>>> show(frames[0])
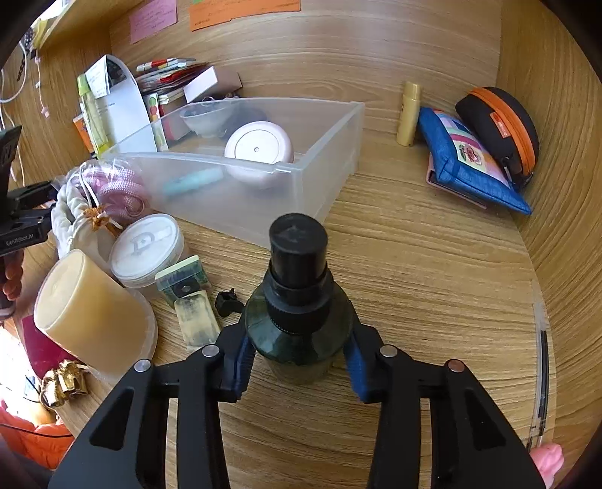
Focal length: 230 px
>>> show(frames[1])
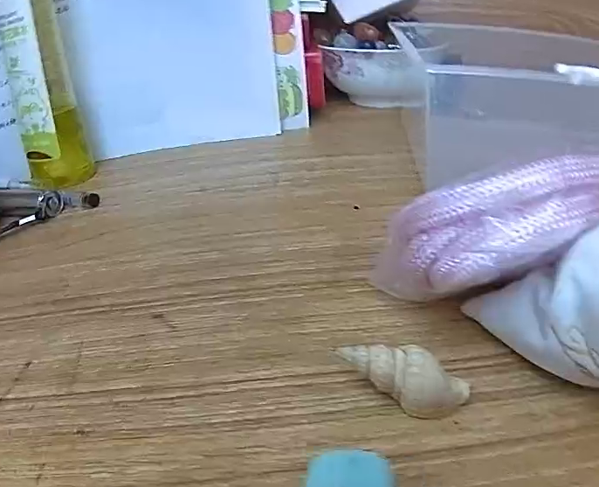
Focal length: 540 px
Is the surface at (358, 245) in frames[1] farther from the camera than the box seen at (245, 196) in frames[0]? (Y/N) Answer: Y
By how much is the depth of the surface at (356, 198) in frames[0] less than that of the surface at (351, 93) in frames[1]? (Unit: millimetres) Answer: 195 millimetres
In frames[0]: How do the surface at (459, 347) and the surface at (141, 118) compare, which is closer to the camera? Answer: the surface at (459, 347)
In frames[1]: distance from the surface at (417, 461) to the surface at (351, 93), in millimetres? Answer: approx. 328 millimetres
